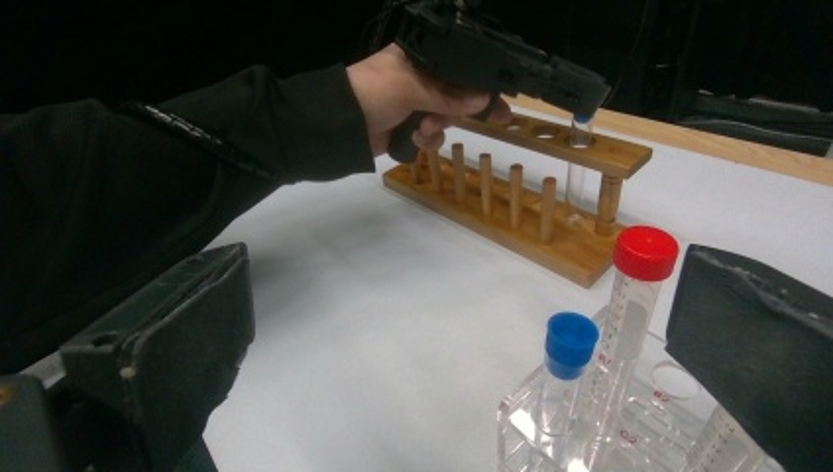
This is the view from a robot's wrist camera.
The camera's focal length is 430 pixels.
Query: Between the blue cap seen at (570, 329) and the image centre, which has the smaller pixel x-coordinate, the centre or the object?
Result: the centre
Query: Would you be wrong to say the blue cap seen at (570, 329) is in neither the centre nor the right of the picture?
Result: yes
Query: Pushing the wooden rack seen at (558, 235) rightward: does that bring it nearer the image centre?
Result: no
